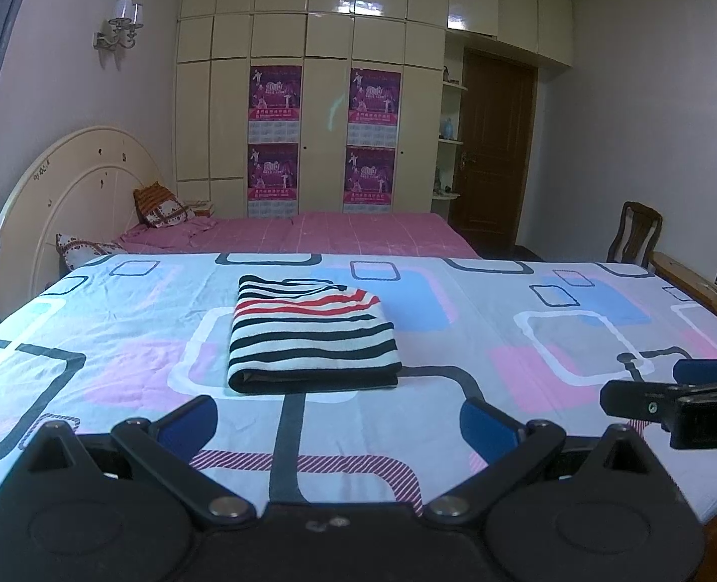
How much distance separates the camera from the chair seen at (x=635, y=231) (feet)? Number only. 6.6
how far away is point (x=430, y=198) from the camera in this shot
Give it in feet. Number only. 9.5
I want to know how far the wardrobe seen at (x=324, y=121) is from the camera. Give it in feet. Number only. 8.4
